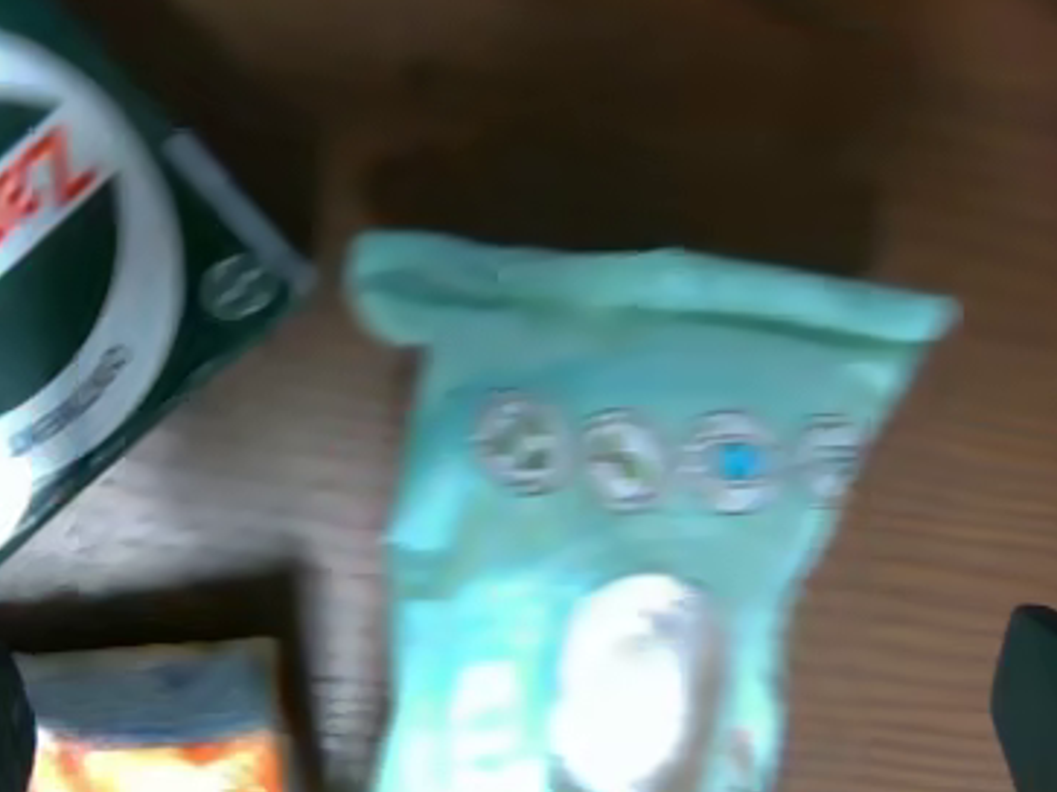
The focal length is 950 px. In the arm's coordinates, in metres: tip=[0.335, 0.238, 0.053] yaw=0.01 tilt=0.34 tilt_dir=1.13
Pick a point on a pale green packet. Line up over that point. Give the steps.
Pale green packet: at (630, 577)
Where the gripper would land: (450, 595)
Gap right in the image ~ 0.025 m
Gap up in the image ~ 0.002 m
Image right, in the arm's axes = (cos(yaw), sin(yaw)) = (cos(0.01), sin(0.01)) = (1.000, 0.010)
Image up, in the arm's axes = (-sin(yaw), cos(yaw)) = (-0.010, 1.000)
Move = gap right * image right + gap up * image up = 0.025 * (1.000, 0.010) + 0.002 * (-0.010, 1.000) = (0.025, 0.002) m
New position = tip + move = (0.335, 0.238) + (0.025, 0.002) = (0.360, 0.240) m
Distance to move = sqrt(0.025**2 + 0.002**2) = 0.025 m
Lined up already (within 0.02 m)? 0.025 >= 0.02, so no
